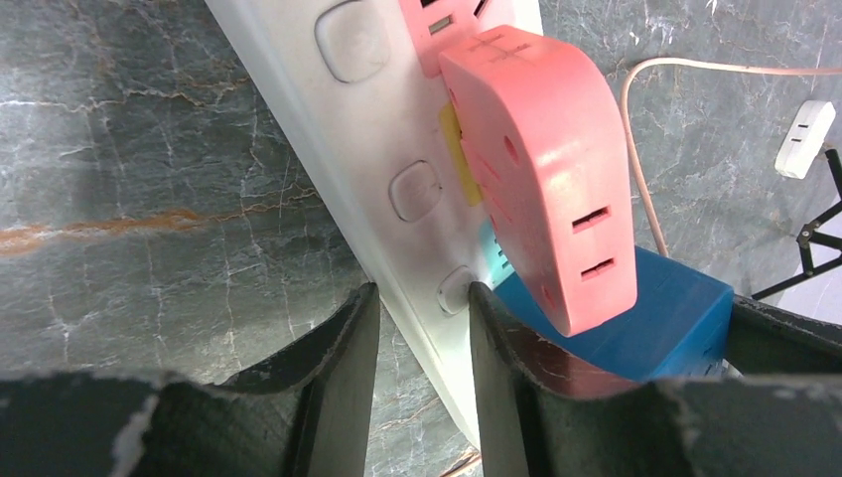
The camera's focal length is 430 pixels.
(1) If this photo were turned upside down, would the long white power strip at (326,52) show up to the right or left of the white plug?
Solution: right
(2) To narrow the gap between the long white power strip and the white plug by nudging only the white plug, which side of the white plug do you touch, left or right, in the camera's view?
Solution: right
